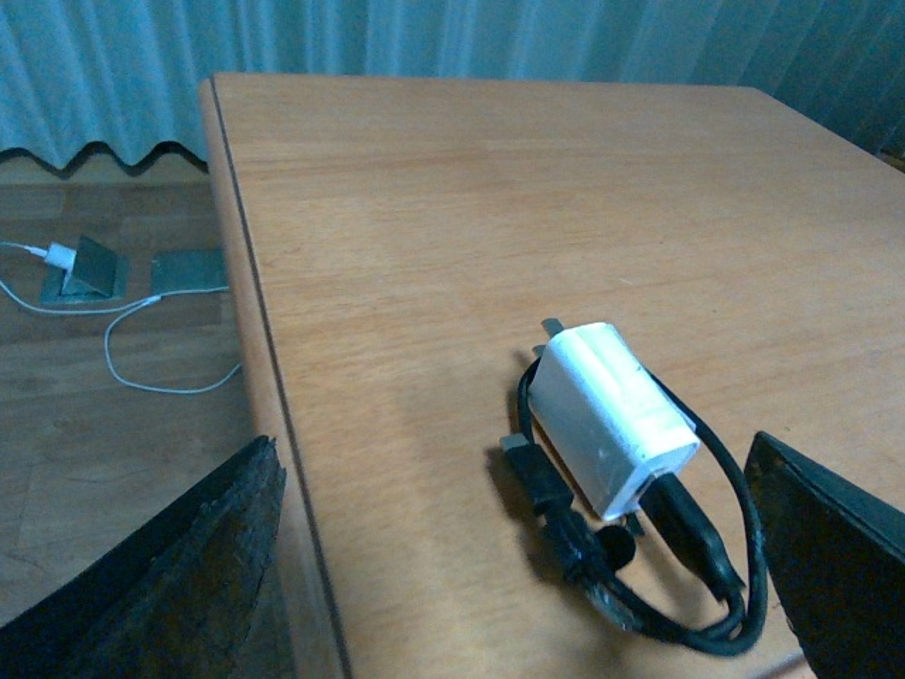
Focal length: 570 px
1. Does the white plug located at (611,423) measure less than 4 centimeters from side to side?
no
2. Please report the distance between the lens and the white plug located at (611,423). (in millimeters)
I'd say 157 millimeters.
